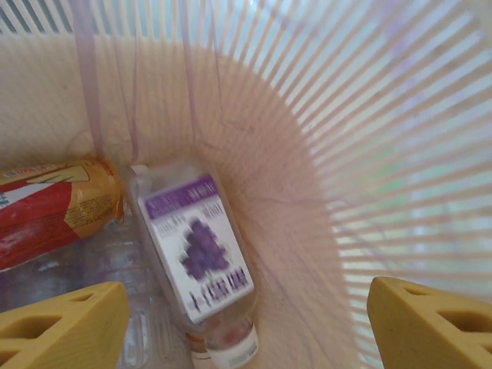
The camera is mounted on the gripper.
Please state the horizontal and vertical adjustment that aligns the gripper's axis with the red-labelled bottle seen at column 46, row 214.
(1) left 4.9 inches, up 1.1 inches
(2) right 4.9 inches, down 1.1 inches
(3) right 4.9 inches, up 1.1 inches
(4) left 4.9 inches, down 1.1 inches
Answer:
(4)
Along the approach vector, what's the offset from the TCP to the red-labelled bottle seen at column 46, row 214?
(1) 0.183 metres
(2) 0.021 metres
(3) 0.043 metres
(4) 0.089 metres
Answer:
(4)
